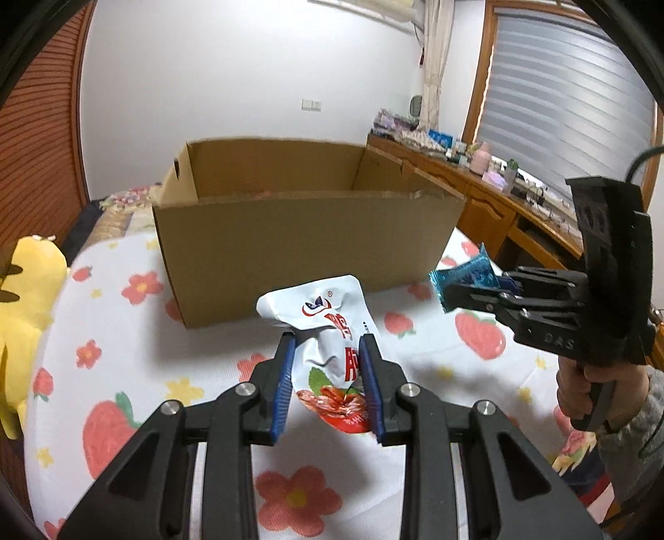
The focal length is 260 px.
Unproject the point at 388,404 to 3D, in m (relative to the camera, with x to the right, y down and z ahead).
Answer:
(0.018, 0.040, 0.070)

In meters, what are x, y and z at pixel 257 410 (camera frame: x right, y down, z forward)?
(-0.022, 0.042, 0.069)

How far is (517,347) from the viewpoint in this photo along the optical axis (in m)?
0.251

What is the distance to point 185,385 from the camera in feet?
0.535

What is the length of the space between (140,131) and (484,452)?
218.4 cm

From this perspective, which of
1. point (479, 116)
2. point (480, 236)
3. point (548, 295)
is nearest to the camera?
point (548, 295)

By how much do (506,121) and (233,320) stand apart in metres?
2.080

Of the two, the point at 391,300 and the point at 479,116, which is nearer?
the point at 391,300

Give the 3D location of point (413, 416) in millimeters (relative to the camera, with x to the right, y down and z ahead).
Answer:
(25, 42, 65)

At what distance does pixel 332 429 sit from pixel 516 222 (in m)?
1.394

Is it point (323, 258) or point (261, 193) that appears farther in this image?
point (261, 193)

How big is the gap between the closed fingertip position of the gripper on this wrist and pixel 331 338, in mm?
18

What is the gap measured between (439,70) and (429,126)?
1.817 ft

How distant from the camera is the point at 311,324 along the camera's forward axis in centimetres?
11.5

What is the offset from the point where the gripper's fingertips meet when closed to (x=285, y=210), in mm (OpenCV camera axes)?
(-30, -79, 40)

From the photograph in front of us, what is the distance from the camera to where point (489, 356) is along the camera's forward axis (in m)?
0.235

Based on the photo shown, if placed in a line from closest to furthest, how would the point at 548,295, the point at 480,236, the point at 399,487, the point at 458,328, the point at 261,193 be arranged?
1. the point at 399,487
2. the point at 548,295
3. the point at 458,328
4. the point at 261,193
5. the point at 480,236

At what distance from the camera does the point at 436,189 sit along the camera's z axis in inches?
11.42

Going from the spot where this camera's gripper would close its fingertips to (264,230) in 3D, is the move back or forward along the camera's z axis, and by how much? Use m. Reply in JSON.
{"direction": "forward", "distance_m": 0.044}

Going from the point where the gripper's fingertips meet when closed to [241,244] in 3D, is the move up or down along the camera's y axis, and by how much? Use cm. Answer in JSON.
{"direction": "up", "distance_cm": 5.7}

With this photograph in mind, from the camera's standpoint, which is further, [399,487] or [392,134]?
[392,134]

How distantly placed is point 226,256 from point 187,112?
1.929m

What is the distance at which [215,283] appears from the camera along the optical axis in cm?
18.7

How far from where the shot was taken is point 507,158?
136.5cm

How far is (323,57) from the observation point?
4.828ft

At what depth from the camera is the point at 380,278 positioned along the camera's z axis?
0.276 metres

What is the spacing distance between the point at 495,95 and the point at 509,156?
1.704 ft
